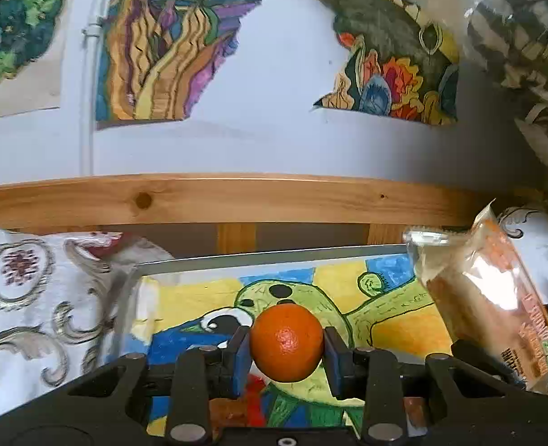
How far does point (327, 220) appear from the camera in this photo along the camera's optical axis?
0.400 metres

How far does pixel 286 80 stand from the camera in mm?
412

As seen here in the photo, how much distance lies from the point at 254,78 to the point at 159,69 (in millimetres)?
122

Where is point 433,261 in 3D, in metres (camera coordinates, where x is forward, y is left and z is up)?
(0.187, -0.096, -0.022)

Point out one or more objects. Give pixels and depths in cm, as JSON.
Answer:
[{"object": "small orange", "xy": [287, 343], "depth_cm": 12.6}, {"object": "white cloth", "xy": [13, 304], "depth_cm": 20.8}, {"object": "pale wooden rail", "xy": [239, 201], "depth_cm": 37.6}, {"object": "shallow grey tray", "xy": [239, 259], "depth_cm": 37.5}, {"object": "white wall", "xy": [239, 137], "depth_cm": 42.2}]

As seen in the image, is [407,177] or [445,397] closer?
[445,397]

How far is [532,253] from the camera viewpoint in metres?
0.308

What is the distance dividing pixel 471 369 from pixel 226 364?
7.8cm

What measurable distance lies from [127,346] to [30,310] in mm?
92

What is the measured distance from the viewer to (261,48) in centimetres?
39.4

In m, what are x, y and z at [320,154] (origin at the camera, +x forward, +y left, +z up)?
(0.447, -0.062, 0.093)

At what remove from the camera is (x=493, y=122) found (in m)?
0.476

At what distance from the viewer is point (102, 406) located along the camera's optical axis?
6.2 cm

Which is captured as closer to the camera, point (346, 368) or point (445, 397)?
point (445, 397)

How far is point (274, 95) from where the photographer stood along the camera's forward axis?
1.363 ft

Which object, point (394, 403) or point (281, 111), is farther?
point (281, 111)

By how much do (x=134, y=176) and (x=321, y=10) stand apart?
32.1 cm

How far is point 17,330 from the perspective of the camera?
19.8 centimetres
